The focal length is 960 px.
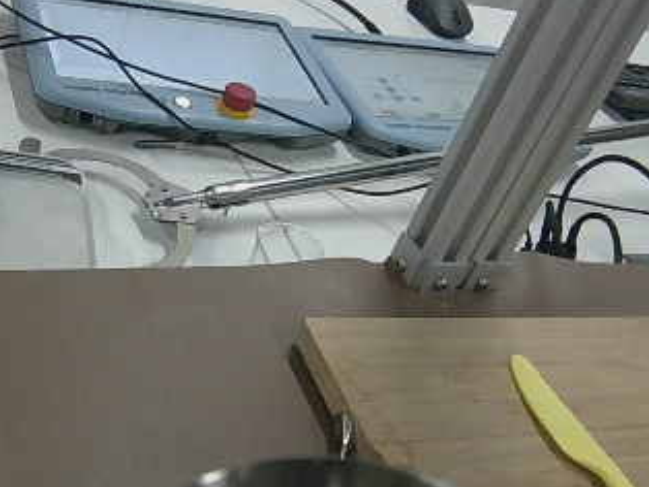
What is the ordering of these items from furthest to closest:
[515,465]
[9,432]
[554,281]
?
1. [554,281]
2. [515,465]
3. [9,432]

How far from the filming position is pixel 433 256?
56.7 cm

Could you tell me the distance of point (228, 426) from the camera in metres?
0.438

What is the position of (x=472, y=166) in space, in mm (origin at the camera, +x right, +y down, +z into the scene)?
(80, -42, 537)

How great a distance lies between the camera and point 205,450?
42.1 cm

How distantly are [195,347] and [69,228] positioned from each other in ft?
0.635

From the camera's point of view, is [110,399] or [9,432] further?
[110,399]

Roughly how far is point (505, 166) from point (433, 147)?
394 mm

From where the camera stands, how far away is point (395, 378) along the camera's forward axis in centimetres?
48.7

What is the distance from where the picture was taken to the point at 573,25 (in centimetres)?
49.4

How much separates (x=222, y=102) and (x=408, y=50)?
0.350 metres

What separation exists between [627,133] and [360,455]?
0.659 metres

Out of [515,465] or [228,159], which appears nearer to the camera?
[515,465]

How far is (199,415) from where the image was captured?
43.6 centimetres

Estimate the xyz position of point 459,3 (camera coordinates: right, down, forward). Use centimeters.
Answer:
(18.0, -32.2, 131.3)

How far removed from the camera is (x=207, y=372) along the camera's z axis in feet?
1.515

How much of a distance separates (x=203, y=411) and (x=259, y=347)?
0.193 feet

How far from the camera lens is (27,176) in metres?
0.652

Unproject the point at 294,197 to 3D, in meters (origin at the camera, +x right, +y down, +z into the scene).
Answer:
(-0.026, -0.040, 0.826)

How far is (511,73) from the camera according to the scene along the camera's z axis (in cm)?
51.6

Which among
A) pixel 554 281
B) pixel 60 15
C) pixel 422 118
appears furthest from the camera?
pixel 422 118

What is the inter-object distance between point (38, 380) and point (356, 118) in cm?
56.7

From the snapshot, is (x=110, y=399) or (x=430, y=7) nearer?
(x=110, y=399)
